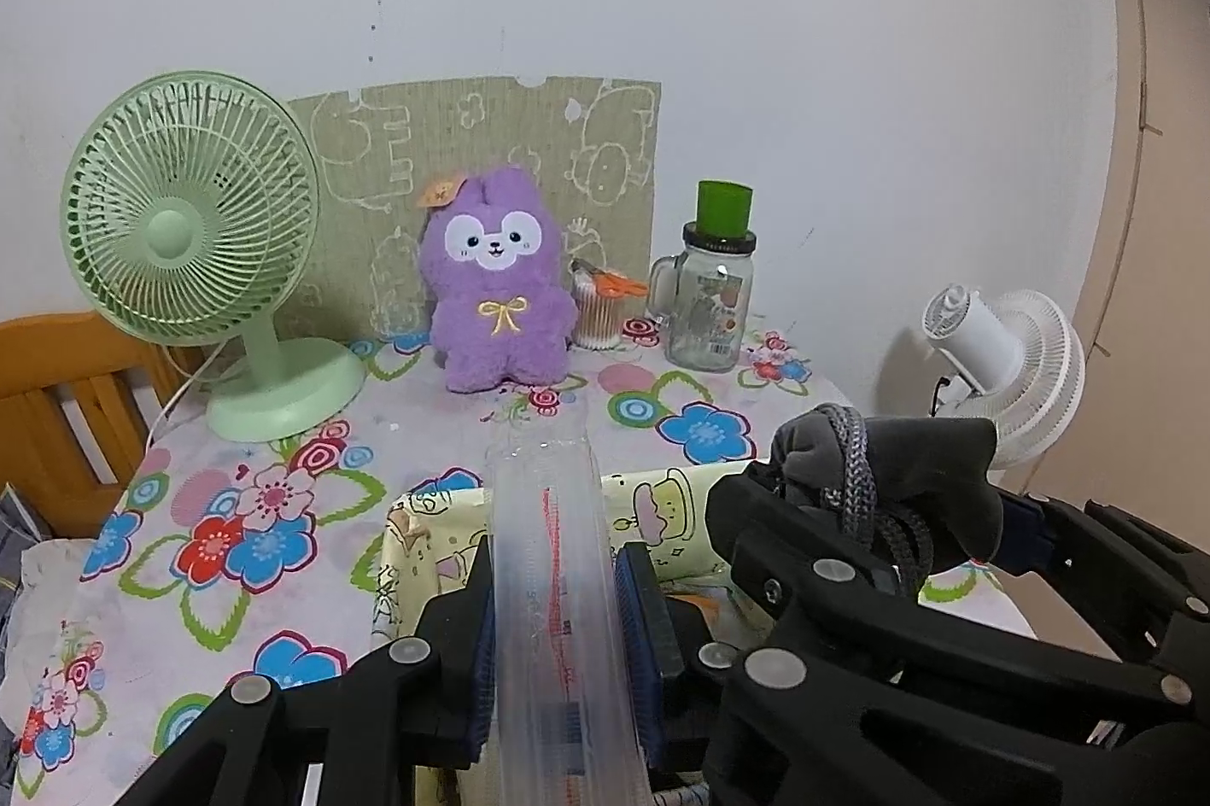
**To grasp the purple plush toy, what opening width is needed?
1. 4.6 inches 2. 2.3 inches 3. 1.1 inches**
1

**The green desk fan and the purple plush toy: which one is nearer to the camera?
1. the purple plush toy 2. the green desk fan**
2

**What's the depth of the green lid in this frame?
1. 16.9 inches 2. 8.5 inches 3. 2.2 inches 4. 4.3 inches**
1

